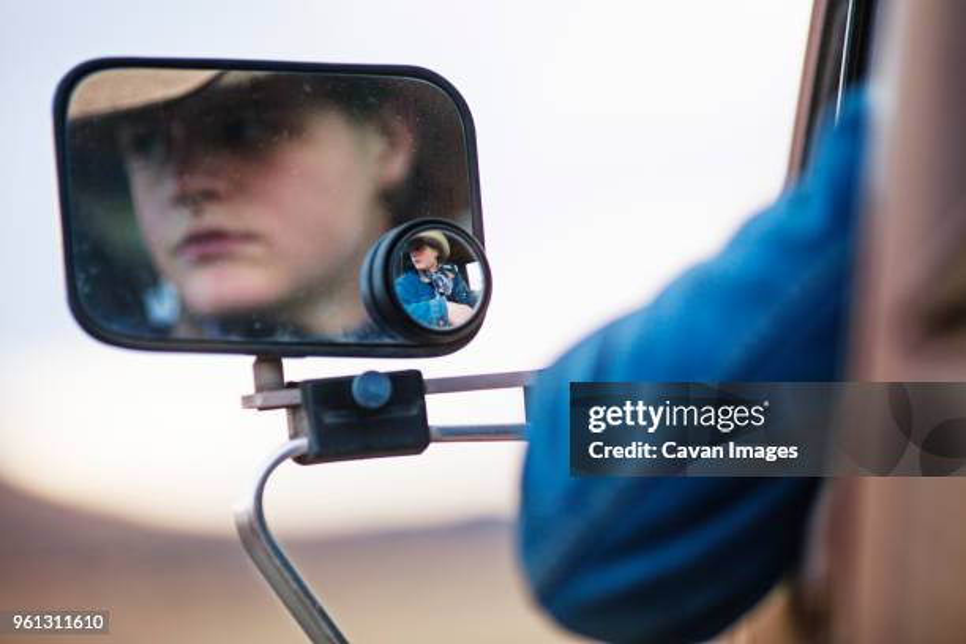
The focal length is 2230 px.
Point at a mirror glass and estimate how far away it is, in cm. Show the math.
Position in the image: (251, 196)
Opposite edges: (65, 224), (472, 168)
Apparent span = √((472 − 65)² + (224 − 168)²) = 411 px
Physical span ≈ 17.9 cm
Distance from the camera = focal length × physical span ÷ apparent span = 2230 × 17.9 ÷ 411 = 97.1 cm
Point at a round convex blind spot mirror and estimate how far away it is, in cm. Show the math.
Position in the image: (428, 281)
Opposite edges: (366, 261), (488, 302)
Apparent span = √((488 − 366)² + (302 − 261)²) = 129 px
Physical span ≈ 5.1 cm
Distance from the camera = focal length × physical span ÷ apparent span = 2230 × 5.1 ÷ 129 = 88.2 cm
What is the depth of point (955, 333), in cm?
55.5
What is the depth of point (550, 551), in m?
0.72
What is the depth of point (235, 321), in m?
0.95
